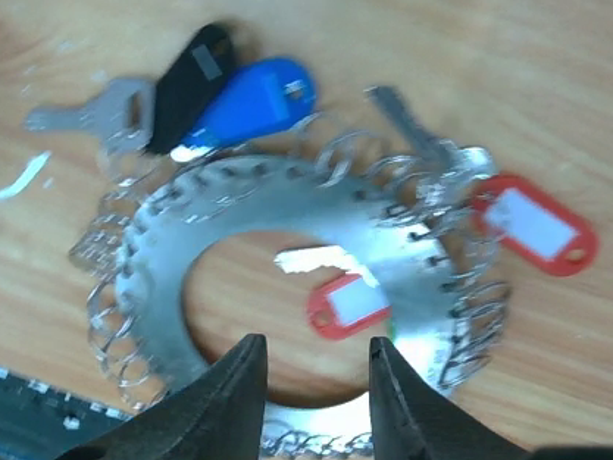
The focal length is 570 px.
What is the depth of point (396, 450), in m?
0.082
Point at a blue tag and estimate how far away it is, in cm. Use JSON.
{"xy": [268, 96], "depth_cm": 17.8}
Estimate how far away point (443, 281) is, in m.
0.199
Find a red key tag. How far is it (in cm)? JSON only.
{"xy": [529, 221], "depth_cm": 19.1}
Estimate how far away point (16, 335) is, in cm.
26.0
